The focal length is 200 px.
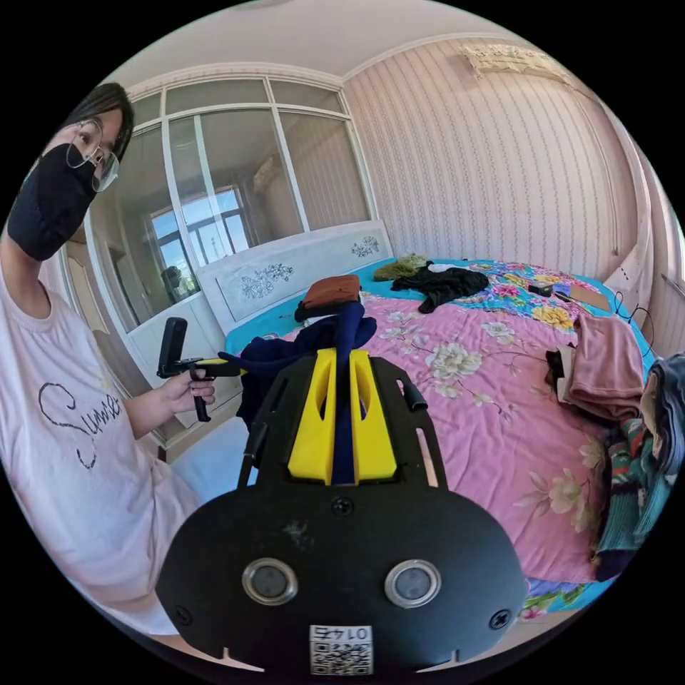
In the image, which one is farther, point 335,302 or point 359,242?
point 359,242

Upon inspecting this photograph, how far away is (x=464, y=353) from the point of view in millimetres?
557

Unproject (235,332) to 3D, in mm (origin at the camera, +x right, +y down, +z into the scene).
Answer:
(-703, -122, 1191)

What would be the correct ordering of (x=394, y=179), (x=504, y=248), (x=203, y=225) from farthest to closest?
1. (x=394, y=179)
2. (x=504, y=248)
3. (x=203, y=225)

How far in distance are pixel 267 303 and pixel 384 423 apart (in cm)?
144.0

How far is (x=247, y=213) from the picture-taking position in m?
1.195

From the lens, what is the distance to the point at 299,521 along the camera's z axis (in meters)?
0.040

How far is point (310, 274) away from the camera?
4.944 ft

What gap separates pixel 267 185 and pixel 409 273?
1.323 meters

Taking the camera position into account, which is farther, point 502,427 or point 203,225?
point 203,225

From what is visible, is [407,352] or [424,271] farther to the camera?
[424,271]

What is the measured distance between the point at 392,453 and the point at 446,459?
1.157ft

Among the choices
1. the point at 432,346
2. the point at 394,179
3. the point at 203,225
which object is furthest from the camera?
the point at 394,179

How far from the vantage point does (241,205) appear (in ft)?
3.752

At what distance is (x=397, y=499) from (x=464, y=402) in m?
0.453

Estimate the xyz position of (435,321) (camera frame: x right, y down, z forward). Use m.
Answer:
(0.362, -0.119, 0.738)

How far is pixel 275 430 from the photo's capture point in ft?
0.229

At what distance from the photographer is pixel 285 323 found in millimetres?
1123

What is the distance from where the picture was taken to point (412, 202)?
5.169ft

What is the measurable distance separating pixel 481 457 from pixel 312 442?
0.390 m

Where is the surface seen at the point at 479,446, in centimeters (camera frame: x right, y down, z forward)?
(26.7, 18.5, 31.4)

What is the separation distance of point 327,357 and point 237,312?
1354 millimetres

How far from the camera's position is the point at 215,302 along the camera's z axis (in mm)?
1131
